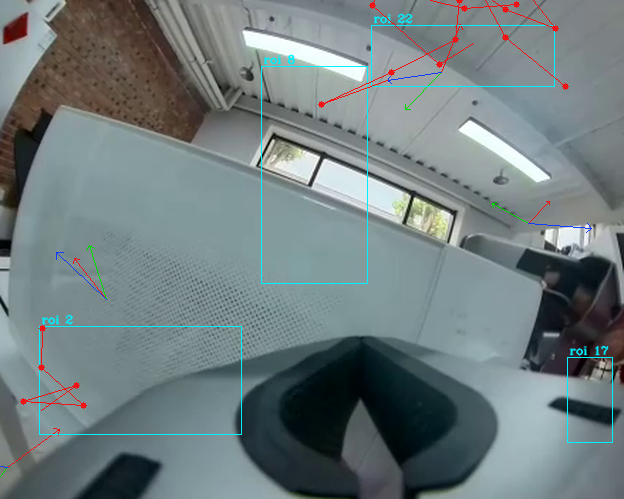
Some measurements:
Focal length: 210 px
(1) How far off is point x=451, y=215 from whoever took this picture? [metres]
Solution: 3.21 metres.
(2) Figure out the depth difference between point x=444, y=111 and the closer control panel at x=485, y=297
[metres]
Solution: 1.60 metres.
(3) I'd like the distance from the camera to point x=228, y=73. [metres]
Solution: 2.42 metres.
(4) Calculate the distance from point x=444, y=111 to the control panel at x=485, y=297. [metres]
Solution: 2.50 metres.
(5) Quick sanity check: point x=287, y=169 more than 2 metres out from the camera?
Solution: Yes.
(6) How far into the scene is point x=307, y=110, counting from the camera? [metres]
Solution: 2.72 metres.
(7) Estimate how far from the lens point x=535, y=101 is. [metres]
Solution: 0.96 metres.
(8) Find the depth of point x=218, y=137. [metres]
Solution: 2.95 metres.
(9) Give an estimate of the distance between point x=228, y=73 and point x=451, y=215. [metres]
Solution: 4.17 metres.
